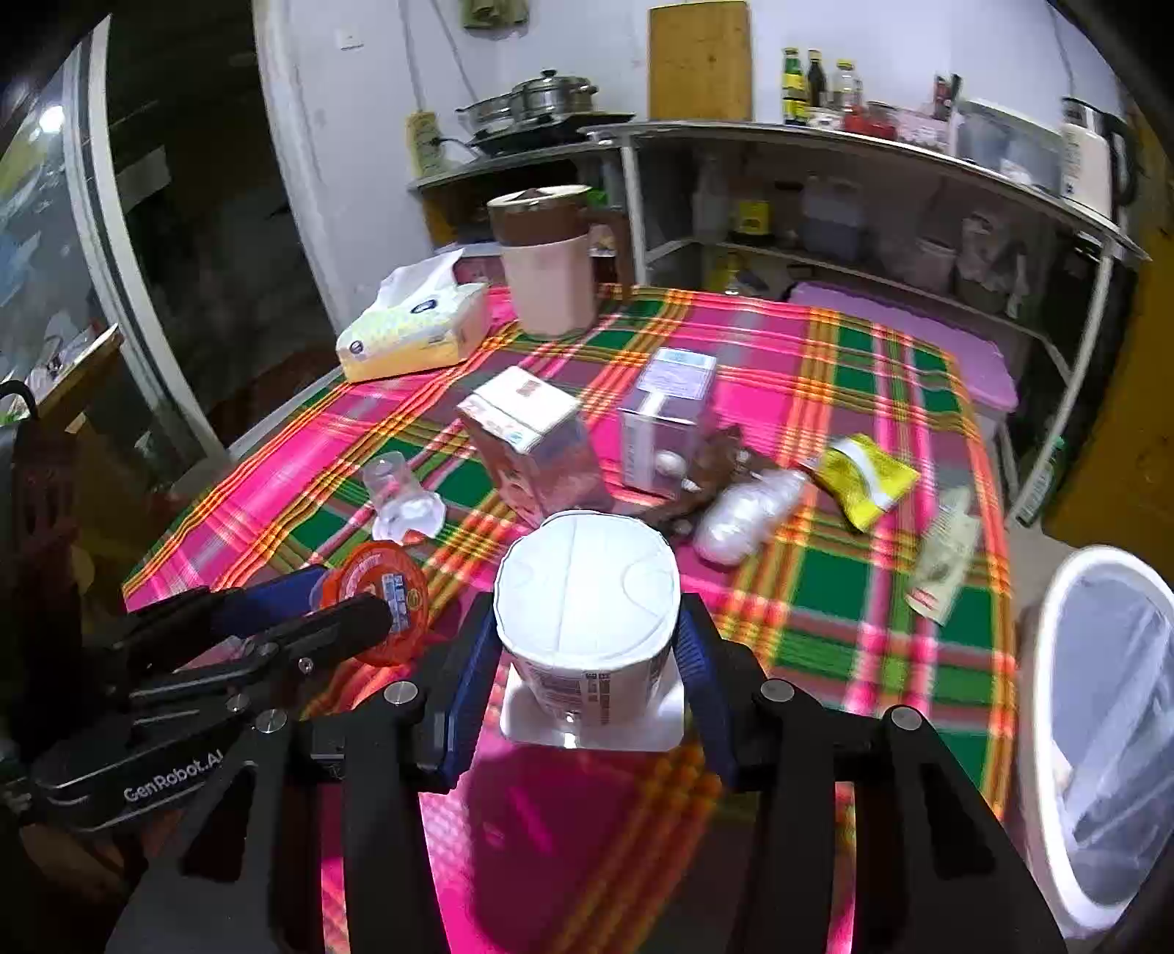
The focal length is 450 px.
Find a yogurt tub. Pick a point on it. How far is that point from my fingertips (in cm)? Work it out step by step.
Where the fingertips would meet: at (587, 618), depth ≈ 12.9 cm
Yogurt tub: at (588, 591), depth ≈ 10.8 cm
Forward = object depth − fingertip depth = 10.8 − 12.9 = -2.1 cm
Right of the fingertips ≈ 0.0 cm
Down from the fingertips ≈ -1.3 cm
Straight-line distance = √(forward² + right² + down²) = √((-2.1)² + 0.0² + (-1.3)²) = 2.5 cm
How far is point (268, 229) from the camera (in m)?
1.643
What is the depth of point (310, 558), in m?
0.239
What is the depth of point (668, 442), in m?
0.209
